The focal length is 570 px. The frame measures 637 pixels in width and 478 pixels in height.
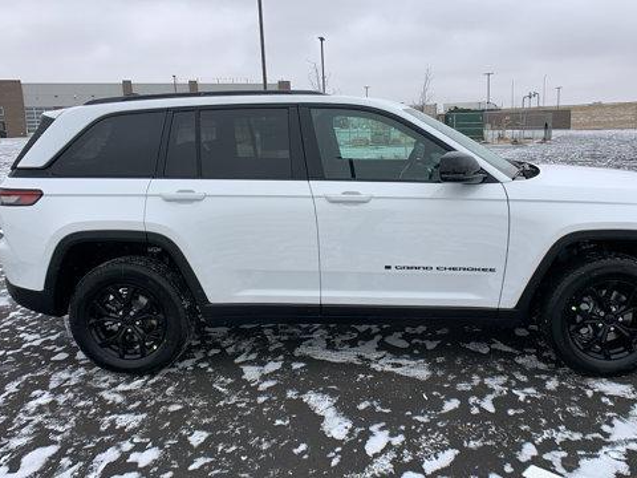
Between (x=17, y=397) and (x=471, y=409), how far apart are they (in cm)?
285

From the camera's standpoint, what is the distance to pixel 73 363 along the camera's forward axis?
13.8 ft

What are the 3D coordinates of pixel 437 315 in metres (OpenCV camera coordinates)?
(0.77, 0.49, 3.65)

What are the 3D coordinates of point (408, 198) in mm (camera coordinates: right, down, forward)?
(557, -251, 3495)

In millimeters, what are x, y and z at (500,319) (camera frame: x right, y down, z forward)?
(1186, 521, 3635)

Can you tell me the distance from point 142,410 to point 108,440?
32 centimetres

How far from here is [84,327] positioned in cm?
388

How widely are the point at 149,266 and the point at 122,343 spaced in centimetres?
60

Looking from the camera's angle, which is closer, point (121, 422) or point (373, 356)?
point (121, 422)

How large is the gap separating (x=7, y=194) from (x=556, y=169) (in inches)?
152

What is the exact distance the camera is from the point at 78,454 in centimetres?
305

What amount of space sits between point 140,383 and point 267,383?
87 cm

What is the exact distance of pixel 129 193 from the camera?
12.3 feet

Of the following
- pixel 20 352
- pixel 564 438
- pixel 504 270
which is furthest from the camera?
pixel 20 352

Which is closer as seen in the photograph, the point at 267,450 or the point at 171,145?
the point at 267,450

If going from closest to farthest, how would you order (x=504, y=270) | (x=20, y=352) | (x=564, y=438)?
(x=564, y=438)
(x=504, y=270)
(x=20, y=352)

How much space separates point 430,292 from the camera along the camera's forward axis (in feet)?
11.8

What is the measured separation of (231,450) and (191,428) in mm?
349

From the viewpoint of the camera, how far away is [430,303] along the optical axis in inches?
142

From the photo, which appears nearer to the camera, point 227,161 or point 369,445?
point 369,445

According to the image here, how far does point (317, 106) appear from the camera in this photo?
3761 mm

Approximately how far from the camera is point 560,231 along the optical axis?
11.2 ft

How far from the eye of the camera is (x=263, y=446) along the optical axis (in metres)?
3.04
